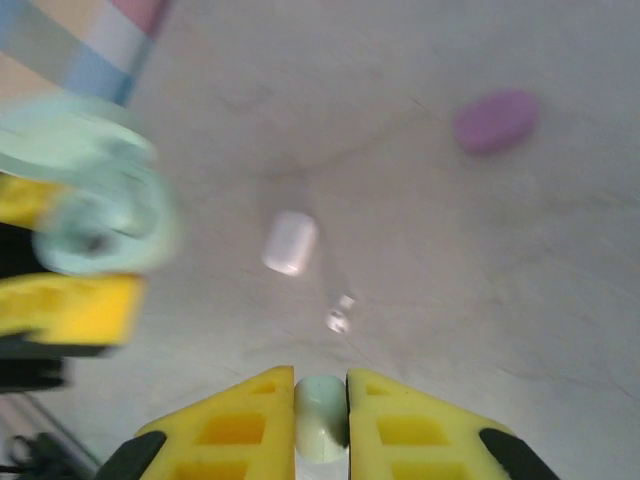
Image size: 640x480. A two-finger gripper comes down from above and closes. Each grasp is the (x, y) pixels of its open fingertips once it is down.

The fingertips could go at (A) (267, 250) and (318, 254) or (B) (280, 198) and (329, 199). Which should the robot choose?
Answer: A

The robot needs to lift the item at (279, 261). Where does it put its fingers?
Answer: [[286, 286], [301, 206]]

